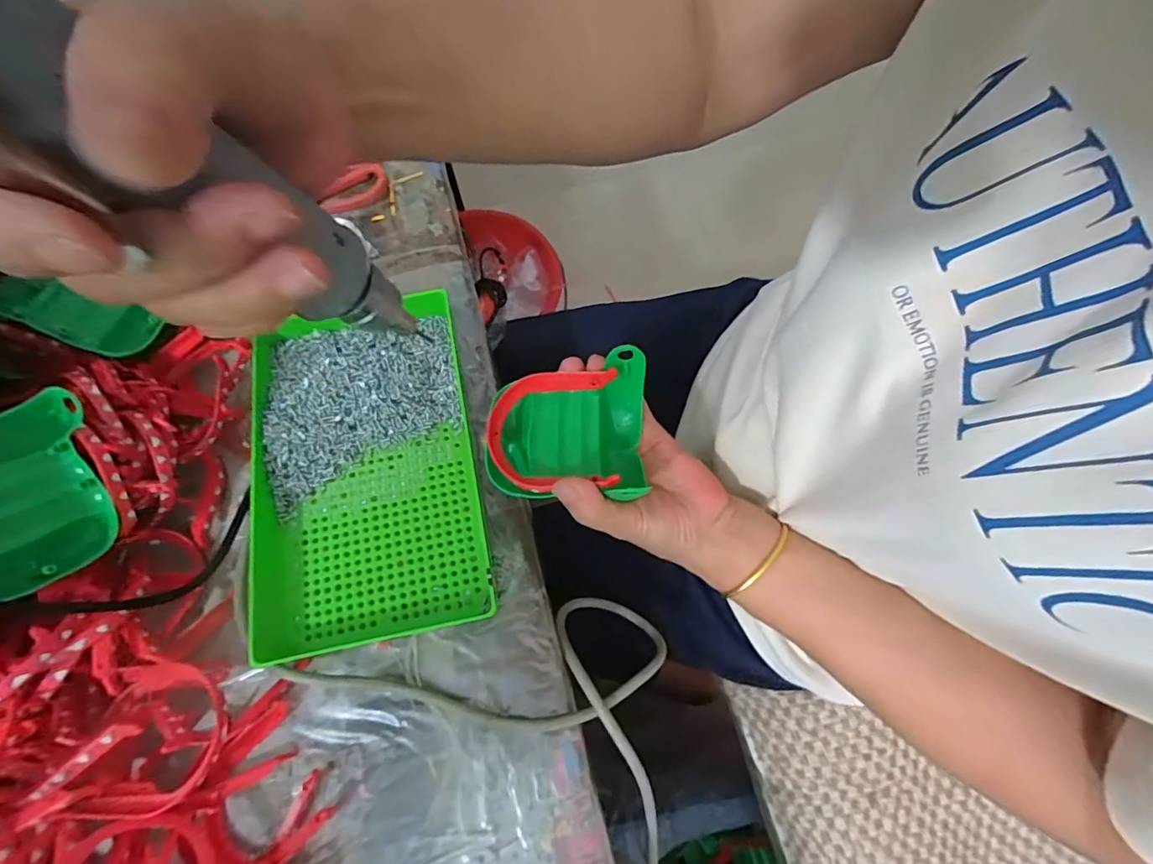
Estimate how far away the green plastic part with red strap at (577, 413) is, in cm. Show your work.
Opposite edges: (487, 423), (643, 423)
Real size ~ 9.7 cm
Size in pixels = 643 - 487 = 156 px
Focal length ~ 510 px
Distance from the camera = focal length * real size / size in pixels = 510 * 9.7 / 156 = 31.7 cm
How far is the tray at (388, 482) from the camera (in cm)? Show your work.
Opposite edges: (408, 297), (406, 635)
Real size ~ 24.5 cm
Size in pixels = sqrt((408 - 406)**2 + (635 - 297)**2) = 338 px
Distance from the camera = focal length * real size / size in pixels = 510 * 24.5 / 338 = 37.0 cm
